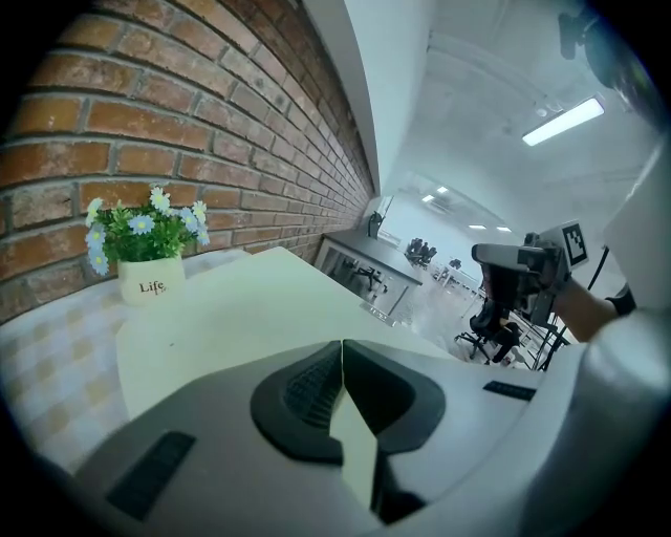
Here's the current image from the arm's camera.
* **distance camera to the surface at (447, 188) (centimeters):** 232.9
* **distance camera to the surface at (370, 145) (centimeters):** 86.3
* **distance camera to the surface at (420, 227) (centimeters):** 456.5
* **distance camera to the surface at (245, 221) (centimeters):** 44.0
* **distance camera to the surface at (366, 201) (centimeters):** 232.7
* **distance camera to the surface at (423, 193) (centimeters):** 421.2
